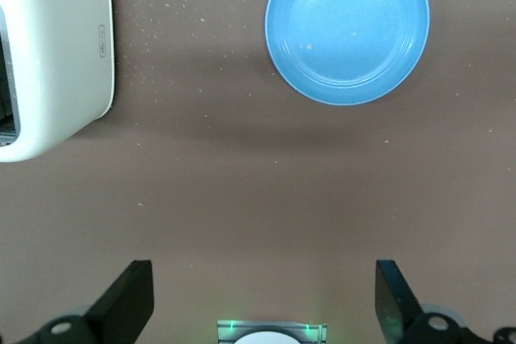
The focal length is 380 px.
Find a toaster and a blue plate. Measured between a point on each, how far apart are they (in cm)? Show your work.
Toaster: pixel (45, 67), depth ≈ 34.4 cm
Blue plate: pixel (348, 16), depth ≈ 46.9 cm
Gap in the image plane ≈ 30.9 cm
Depth gap = 46.9 - 34.4 = 12.5 cm
Distance = sqrt(gap in the image plane^2 + depth gap^2) = sqrt(30.9^2 + 12.5^2) = 33.3 cm
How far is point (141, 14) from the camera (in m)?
0.472
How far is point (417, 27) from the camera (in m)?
0.462
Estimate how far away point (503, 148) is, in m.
0.544
